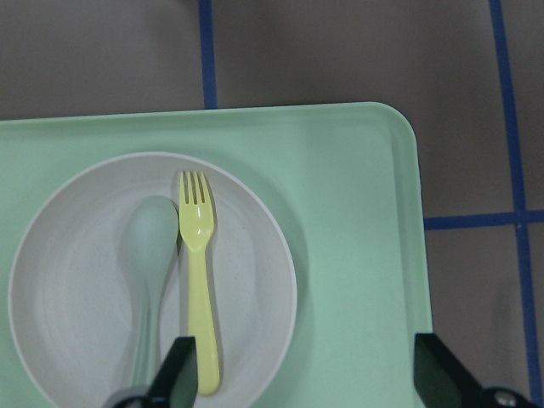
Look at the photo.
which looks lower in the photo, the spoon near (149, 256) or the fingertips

The fingertips.

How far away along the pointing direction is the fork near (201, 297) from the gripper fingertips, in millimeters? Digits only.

126

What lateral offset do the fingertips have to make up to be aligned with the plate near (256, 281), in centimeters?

left: 2.6

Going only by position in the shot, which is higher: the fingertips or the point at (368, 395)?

The fingertips.

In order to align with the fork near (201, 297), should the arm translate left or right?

left

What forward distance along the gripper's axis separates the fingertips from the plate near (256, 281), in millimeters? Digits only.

138

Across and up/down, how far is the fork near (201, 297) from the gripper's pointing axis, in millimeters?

left: 66; down: 23

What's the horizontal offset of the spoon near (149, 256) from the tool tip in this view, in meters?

left: 0.101

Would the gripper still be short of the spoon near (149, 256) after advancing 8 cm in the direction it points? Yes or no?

Yes.

